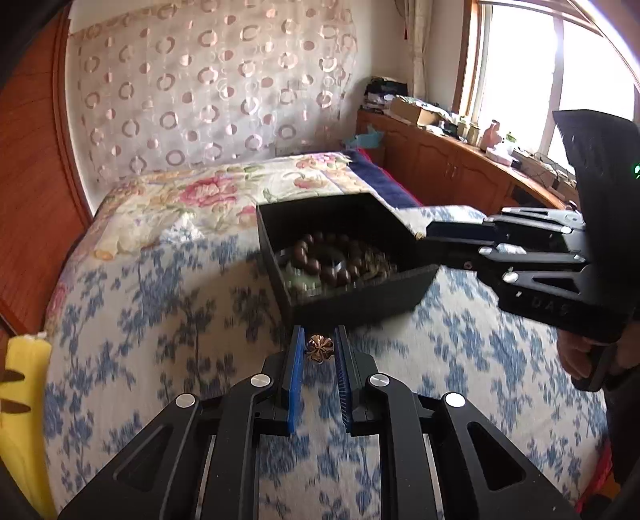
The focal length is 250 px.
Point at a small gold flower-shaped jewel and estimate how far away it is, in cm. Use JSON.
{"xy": [319, 349], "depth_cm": 12.5}
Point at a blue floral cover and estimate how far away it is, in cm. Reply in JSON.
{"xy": [160, 320], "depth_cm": 19.0}
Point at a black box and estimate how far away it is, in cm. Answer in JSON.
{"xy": [352, 304], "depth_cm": 17.2}
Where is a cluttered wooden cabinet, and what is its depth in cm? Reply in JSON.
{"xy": [452, 164], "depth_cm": 124.1}
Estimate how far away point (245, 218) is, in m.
0.784
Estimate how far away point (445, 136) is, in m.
1.303
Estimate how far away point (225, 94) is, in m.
1.398
